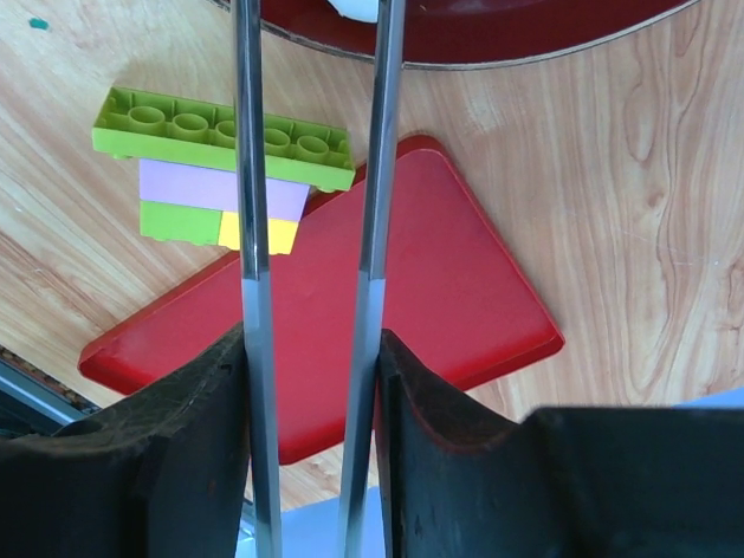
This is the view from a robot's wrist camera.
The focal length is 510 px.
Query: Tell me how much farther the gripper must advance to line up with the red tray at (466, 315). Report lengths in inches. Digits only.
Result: 4.0
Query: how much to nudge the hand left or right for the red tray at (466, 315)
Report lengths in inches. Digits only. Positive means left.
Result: -3.5
